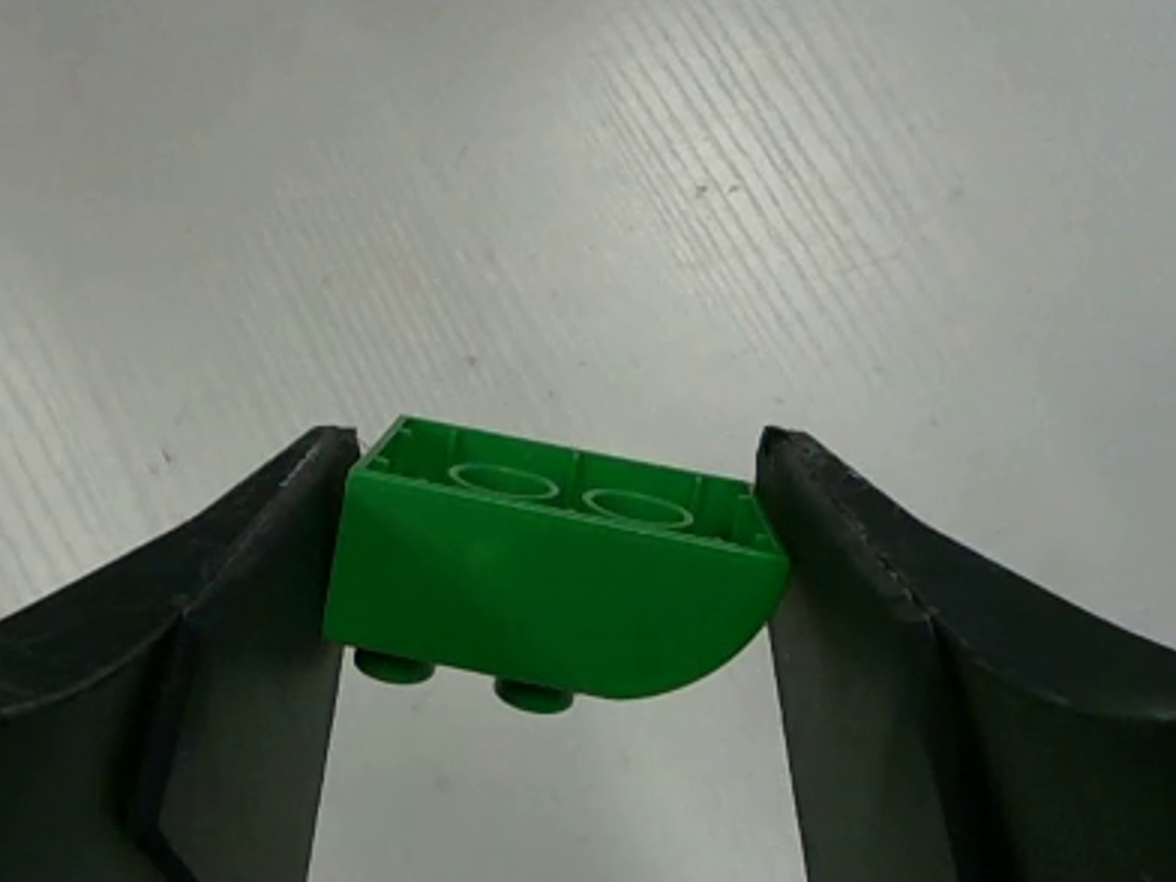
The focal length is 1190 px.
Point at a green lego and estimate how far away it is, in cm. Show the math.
Location: (559, 571)
Endpoints: (339, 538), (763, 620)
Apparent span = √((763 − 339)² + (620 − 538)²) = 432 px
Physical span ≈ 4.5 cm
Depth = focal length × physical span / apparent span = 1190 × 4.5 / 432 = 12.4 cm
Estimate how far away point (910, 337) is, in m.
0.27
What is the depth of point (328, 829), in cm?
25.2
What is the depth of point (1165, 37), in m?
0.29
